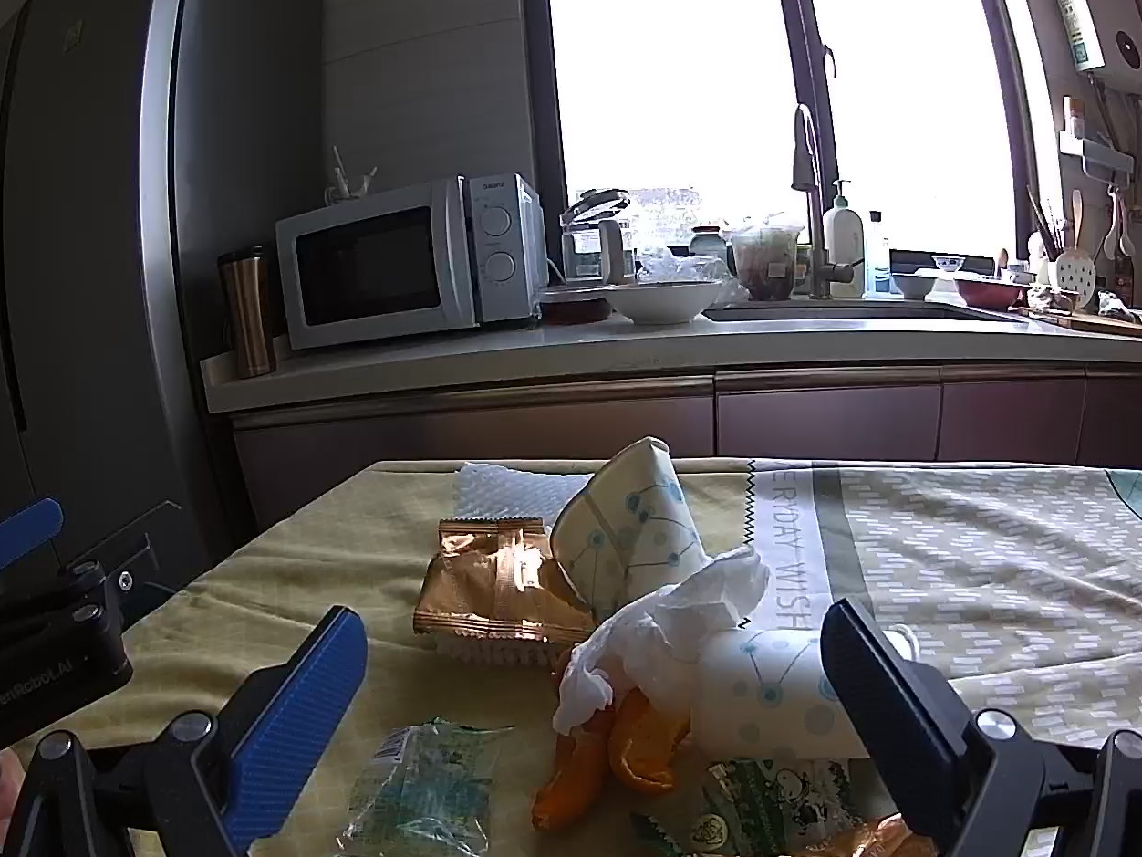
Prompt: If the photo were rotated a quarter turn counterclockwise, would the copper tumbler end up nearer the top or bottom?
Response: Bottom.

Prompt: Were the copper tumbler swapped with the white tissue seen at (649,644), would the copper tumbler move toward the right side of the frame?
Response: Yes.

Prompt: If this photo were converted to a disparity image with closer points shown lighter, which would be darker, the copper tumbler or the white tissue?
Response: The copper tumbler.

Prompt: Rebuilding this photo as paper cutout layers, should the wrapper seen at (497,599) be placed behind the copper tumbler?
Response: No.

